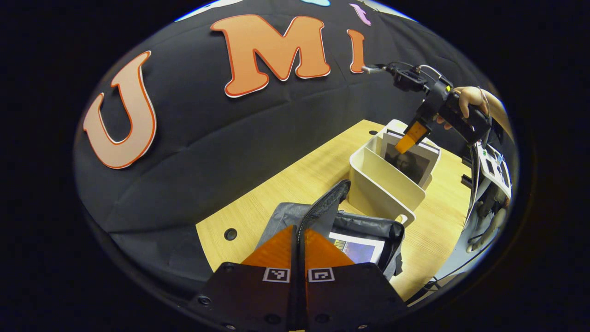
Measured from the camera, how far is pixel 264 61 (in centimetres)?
27.6

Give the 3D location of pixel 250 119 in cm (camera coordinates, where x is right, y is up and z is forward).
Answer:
(-12.2, 15.9, 38.0)

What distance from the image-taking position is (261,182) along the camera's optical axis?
0.598 metres

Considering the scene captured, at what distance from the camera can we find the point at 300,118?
50.4 centimetres

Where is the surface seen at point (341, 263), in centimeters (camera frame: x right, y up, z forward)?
(3.1, -6.9, 7.3)

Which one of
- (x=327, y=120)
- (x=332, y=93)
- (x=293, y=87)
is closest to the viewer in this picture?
(x=293, y=87)

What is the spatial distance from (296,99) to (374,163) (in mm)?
332

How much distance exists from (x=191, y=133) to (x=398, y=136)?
20.50 inches

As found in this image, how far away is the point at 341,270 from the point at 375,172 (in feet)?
1.353

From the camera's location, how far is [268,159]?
53.9 centimetres

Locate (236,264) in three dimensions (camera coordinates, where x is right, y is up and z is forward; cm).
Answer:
(-3.5, -6.5, 6.6)

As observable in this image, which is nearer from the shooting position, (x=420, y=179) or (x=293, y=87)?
(x=420, y=179)

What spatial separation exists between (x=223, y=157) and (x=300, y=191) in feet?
1.002

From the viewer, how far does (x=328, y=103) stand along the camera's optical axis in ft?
1.787

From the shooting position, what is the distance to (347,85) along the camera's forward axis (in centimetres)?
53.8

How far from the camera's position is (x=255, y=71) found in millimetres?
286

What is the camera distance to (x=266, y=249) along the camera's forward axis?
95 millimetres

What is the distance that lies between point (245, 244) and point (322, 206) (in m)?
0.393

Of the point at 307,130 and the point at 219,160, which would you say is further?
the point at 307,130

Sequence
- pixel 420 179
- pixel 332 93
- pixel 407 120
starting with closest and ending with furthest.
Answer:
pixel 420 179 < pixel 332 93 < pixel 407 120

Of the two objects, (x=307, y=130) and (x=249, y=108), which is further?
(x=307, y=130)

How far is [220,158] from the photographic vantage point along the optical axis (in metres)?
0.397

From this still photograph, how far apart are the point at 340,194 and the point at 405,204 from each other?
34.9 centimetres
